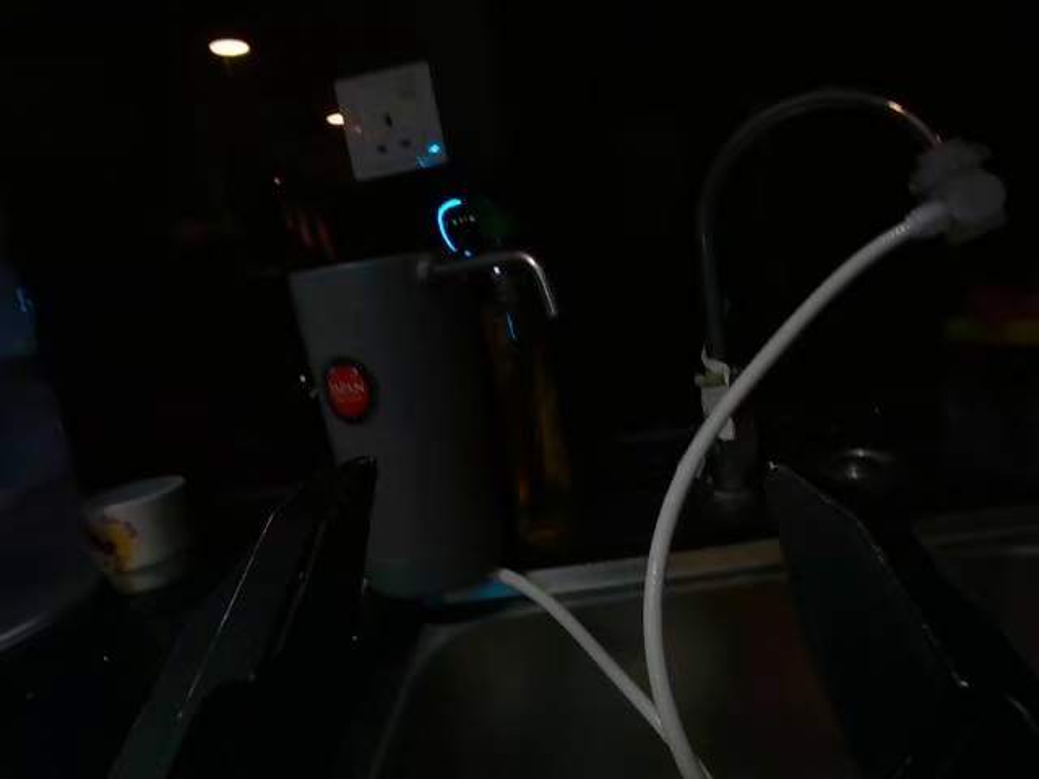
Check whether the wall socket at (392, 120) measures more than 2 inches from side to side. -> Yes.
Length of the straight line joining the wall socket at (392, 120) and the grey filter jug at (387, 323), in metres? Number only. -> 0.210
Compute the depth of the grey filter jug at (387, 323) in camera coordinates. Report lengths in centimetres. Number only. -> 42.8
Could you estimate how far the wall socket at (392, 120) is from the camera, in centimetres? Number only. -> 54.0
